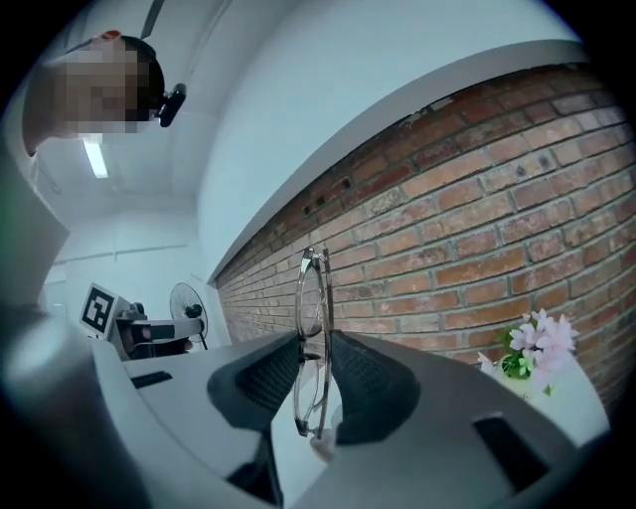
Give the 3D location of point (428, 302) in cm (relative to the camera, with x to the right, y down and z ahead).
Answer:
(28.4, 11.9, 32.2)

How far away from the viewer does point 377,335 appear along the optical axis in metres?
0.43

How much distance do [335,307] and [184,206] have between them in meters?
3.00

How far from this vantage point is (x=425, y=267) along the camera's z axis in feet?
1.07

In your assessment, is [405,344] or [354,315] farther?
[354,315]

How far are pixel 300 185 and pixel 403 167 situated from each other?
12.86 inches

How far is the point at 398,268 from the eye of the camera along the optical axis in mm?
372

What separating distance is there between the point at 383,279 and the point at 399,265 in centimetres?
6.4

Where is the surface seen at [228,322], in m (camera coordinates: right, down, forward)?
(-1.274, 0.951, 1.858)

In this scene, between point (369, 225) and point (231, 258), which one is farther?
point (231, 258)

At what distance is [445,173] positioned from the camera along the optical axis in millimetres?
264

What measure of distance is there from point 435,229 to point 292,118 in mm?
531

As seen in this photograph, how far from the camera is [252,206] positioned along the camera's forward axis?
59.8 cm

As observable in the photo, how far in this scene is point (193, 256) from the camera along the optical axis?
6.552ft

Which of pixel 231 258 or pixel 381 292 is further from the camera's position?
pixel 231 258

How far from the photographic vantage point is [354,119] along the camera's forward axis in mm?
262

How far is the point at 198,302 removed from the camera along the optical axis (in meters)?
1.63
